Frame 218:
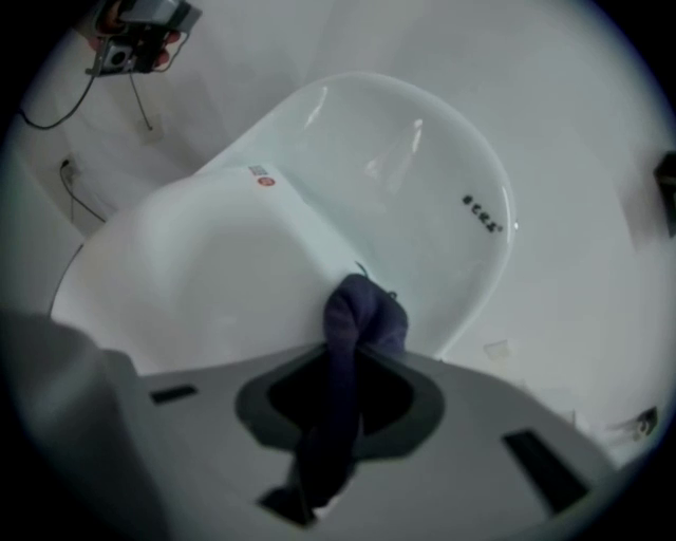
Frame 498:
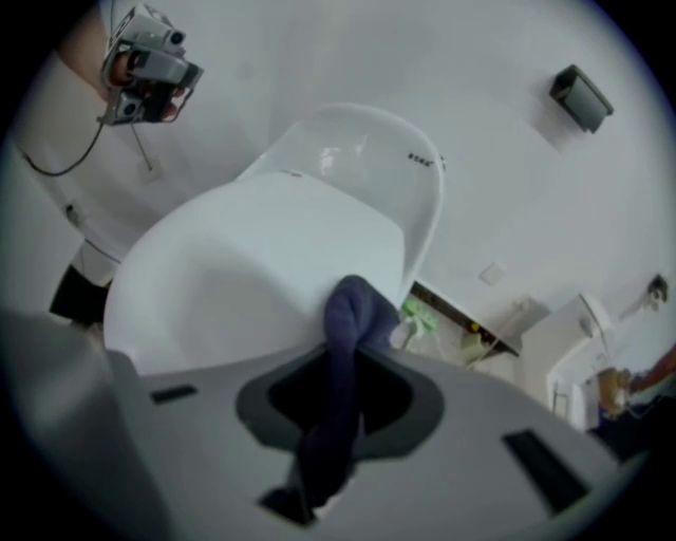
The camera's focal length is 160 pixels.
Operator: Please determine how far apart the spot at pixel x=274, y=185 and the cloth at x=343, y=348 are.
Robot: 28.2 cm
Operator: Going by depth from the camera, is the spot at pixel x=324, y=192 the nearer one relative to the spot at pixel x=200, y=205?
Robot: no
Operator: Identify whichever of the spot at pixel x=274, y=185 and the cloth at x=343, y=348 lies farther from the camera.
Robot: the spot at pixel x=274, y=185
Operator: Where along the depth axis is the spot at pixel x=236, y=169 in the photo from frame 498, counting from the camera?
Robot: 64.2 cm
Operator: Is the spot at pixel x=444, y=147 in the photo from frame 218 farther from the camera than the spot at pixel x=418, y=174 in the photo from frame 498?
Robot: no
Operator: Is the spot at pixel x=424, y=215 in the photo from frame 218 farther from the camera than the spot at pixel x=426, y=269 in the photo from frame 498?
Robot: no
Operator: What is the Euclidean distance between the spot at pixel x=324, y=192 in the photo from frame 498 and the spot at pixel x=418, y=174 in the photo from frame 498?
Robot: 18.3 cm
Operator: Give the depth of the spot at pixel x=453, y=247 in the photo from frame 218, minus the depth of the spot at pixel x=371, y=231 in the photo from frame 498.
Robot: -10.1 cm
